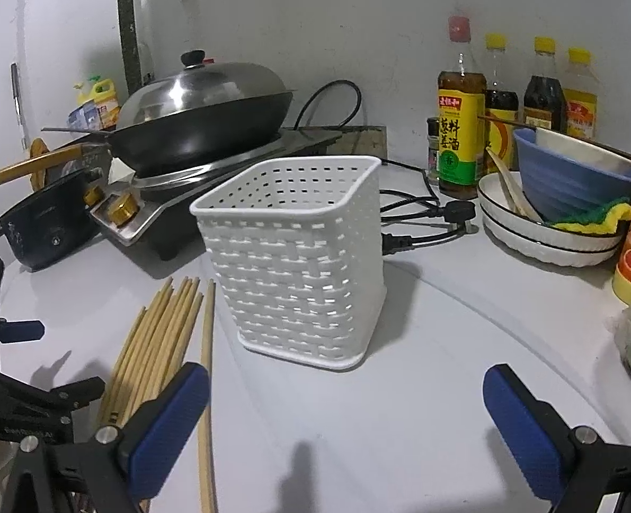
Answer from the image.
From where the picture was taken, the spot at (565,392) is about 15 cm away.
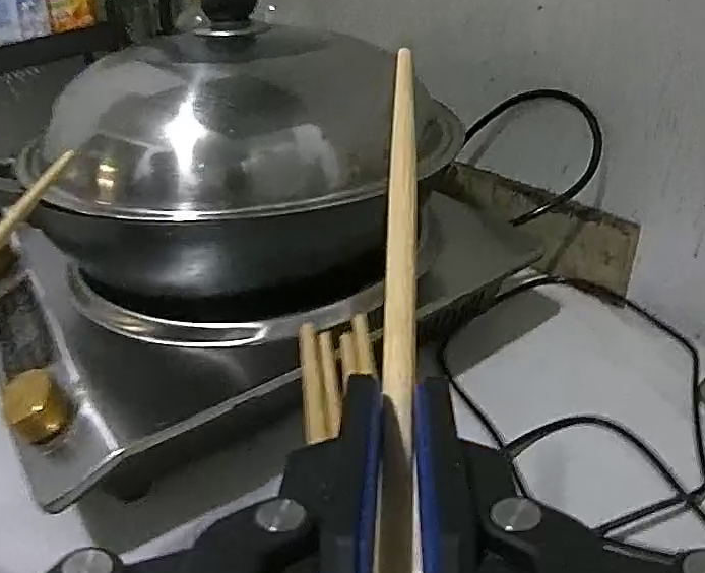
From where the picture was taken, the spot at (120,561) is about 7 cm away.
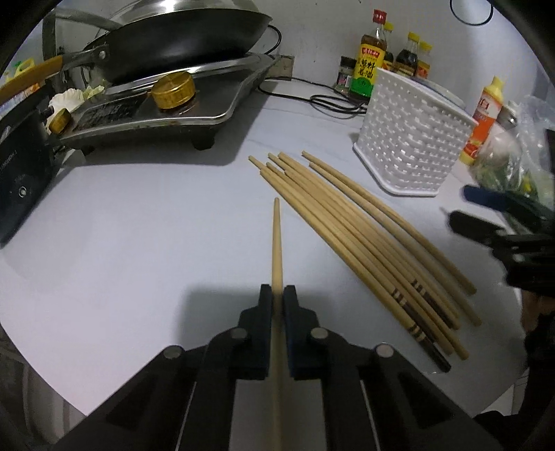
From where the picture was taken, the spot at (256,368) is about 6 cm away.
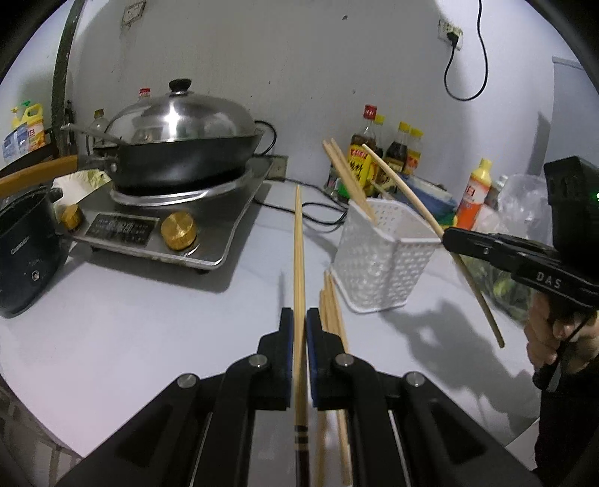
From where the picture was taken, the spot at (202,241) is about 24 cm away.
